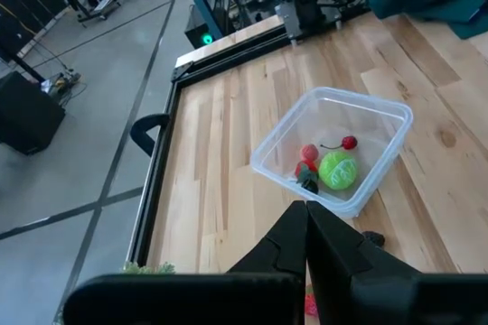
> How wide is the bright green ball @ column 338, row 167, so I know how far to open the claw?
1.9 in
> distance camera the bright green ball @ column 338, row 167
15.3 in
